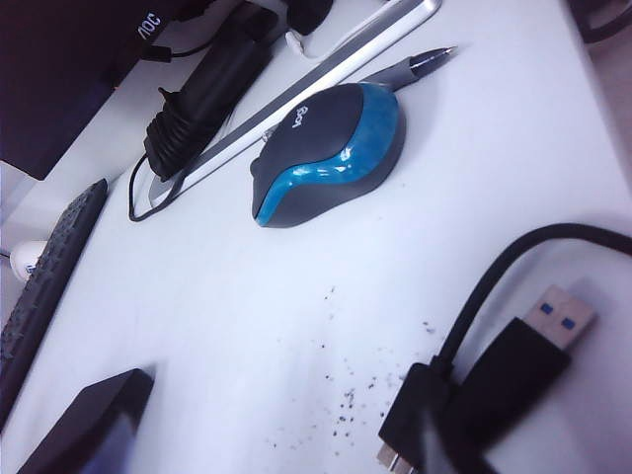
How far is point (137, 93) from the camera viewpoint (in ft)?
1.592

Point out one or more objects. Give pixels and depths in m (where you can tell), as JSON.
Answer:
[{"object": "keyboard", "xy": [45, 285], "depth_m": 0.517}, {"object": "pen", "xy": [416, 65], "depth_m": 0.211}, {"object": "data cable", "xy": [474, 306]}, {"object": "blue-black mouse", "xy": [332, 147], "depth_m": 0.188}]

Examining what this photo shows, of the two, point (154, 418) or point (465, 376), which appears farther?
point (154, 418)

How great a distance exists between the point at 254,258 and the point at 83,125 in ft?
0.873

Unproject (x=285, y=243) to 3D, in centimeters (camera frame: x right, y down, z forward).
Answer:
(-1.9, 0.4, 23.7)

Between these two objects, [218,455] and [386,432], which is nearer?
[386,432]

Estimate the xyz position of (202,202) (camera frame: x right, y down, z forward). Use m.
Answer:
(-0.092, -0.025, 0.348)

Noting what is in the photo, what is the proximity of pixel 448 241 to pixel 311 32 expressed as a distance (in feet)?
0.828

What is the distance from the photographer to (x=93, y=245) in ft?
1.727

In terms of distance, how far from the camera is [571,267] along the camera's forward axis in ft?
0.412

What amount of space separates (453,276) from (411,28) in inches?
6.13

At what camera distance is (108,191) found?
2.012 feet

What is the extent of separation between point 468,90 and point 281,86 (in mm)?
185

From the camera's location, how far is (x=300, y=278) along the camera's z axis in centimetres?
21.3

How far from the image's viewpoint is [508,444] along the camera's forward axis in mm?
116

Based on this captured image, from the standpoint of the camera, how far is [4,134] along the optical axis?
1.418 feet

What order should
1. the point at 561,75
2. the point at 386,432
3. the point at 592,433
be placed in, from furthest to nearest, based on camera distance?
the point at 561,75 > the point at 386,432 > the point at 592,433

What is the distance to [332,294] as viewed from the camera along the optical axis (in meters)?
0.191
